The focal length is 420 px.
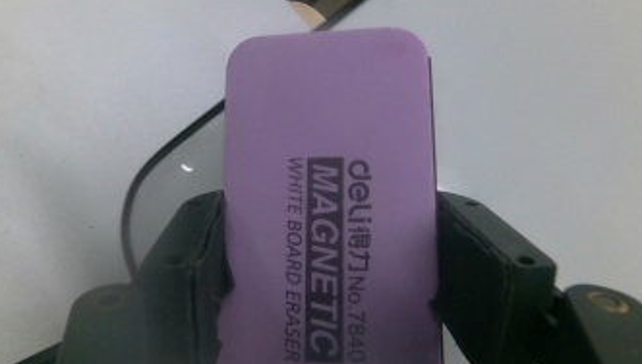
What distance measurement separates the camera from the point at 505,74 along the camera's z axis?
0.128 m

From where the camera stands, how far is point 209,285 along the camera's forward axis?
0.073 meters

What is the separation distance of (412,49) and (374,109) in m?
0.015

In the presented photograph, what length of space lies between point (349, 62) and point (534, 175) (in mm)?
67

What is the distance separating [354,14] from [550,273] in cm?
10.0

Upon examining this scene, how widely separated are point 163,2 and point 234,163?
9.14 inches

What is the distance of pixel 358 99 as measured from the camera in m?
0.088

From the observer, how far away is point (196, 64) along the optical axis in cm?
25.0

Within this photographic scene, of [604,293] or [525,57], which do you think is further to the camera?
[525,57]

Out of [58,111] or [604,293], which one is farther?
[58,111]

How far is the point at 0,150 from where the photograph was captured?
15.0 centimetres

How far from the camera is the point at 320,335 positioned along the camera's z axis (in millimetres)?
80

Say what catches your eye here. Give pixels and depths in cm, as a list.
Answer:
- eraser [329,237]: 8.3 cm

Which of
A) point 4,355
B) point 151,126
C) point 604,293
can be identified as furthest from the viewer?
point 151,126

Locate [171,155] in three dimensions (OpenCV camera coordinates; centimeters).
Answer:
(-4.8, -0.8, 13.1)

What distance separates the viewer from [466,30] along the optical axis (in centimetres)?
13.2

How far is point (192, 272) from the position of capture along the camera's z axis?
6.4cm

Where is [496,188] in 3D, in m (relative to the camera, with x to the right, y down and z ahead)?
(0.049, 0.002, 0.122)
